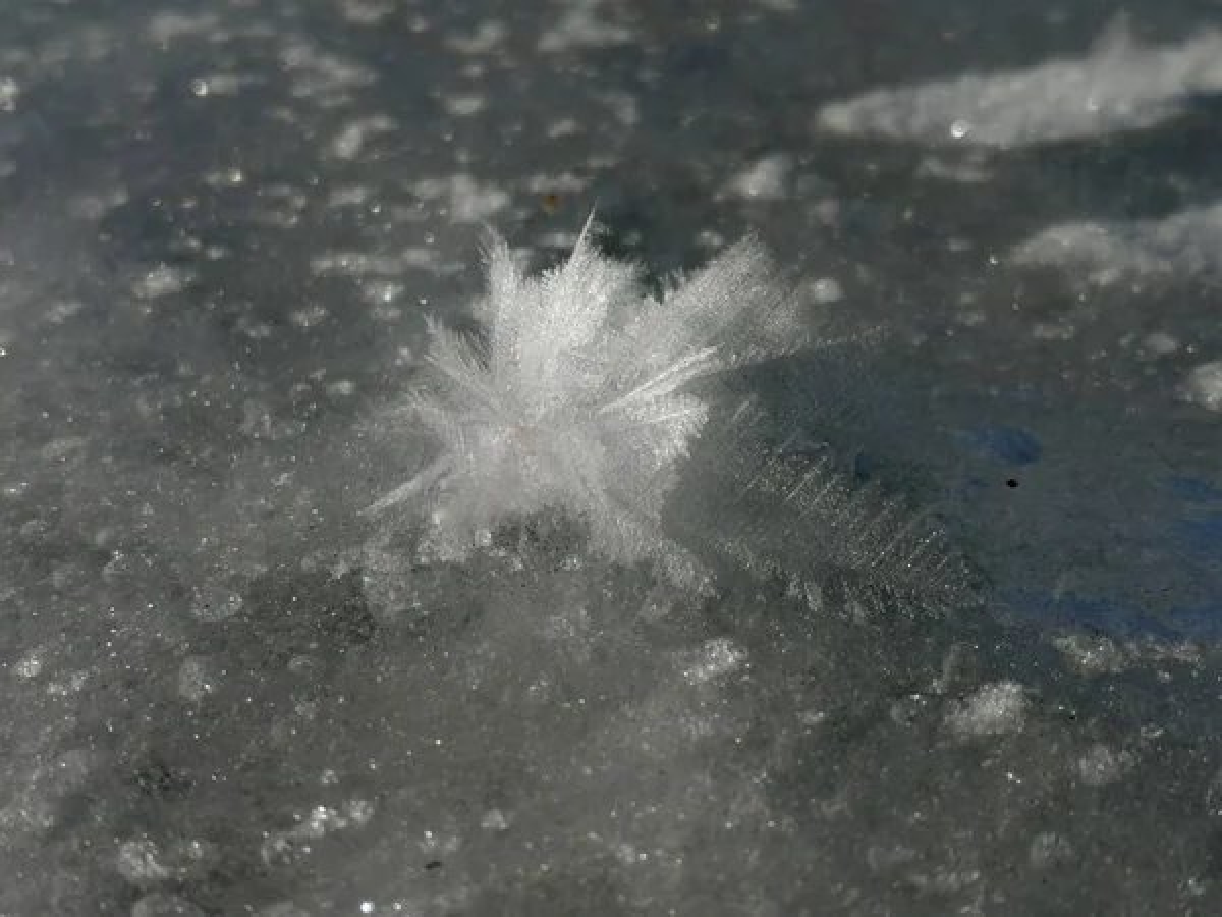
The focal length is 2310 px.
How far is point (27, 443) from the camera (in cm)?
21.4
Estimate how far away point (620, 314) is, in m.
0.215
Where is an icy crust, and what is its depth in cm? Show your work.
Location: (640, 428)
Edge pixels: (428, 363), (958, 559)
Size in pixels = sqrt((958 - 428)^2 + (559 - 363)^2) = 565 px
True size: about 5.0 cm
Depth = focal length * true size / size in pixels = 2310 * 5.0 / 565 = 20.4 cm
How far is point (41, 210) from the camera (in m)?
0.237
